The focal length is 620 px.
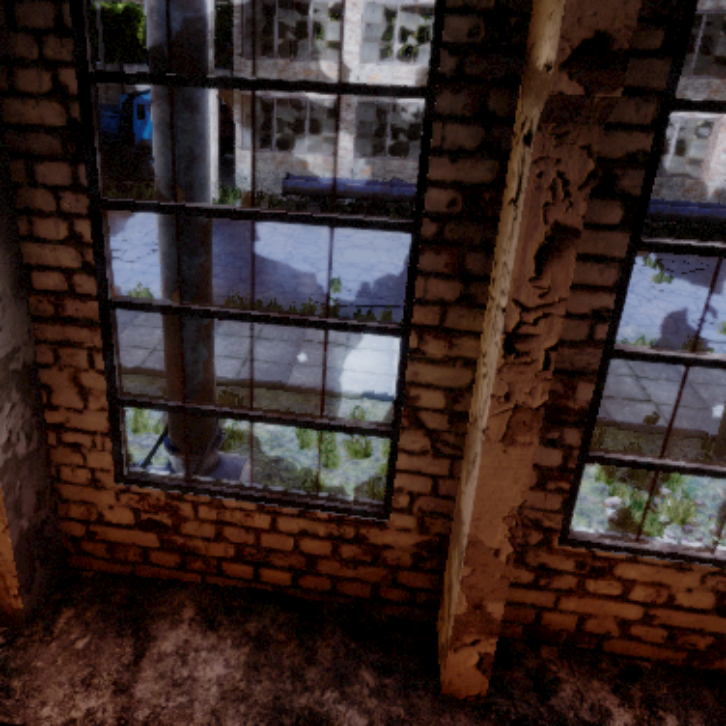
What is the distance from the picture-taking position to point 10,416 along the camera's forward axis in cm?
560

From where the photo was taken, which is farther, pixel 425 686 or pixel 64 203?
pixel 425 686

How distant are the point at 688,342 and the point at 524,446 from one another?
11.4 meters

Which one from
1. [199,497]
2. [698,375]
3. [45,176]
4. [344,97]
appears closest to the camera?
[45,176]

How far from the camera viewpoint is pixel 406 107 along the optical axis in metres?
45.4

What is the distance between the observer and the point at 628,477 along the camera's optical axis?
34.2ft

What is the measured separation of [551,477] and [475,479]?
1.20 meters

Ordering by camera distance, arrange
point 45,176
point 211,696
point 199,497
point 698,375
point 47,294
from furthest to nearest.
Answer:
point 698,375 > point 199,497 > point 211,696 > point 47,294 > point 45,176

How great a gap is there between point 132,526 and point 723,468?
5824 mm

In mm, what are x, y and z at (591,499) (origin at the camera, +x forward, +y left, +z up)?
(9965, -3354, -1942)

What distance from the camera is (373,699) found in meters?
6.24

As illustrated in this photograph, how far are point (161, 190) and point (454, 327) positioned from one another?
10.7 ft

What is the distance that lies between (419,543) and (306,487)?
2988 mm

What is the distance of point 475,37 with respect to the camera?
4308 millimetres

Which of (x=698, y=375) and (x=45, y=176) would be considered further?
(x=698, y=375)

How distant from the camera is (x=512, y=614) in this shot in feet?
22.8

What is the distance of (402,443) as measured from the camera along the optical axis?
6.04 metres

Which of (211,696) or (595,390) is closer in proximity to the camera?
(595,390)

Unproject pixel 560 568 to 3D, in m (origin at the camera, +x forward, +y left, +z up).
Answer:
(6.61, -1.89, -1.95)

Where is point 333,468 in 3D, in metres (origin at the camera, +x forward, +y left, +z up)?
(9.96, 0.52, -1.58)

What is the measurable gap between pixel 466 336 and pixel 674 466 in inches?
88.2

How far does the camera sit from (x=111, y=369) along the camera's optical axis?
5927 mm

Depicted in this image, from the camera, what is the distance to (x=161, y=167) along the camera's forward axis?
5.90 metres
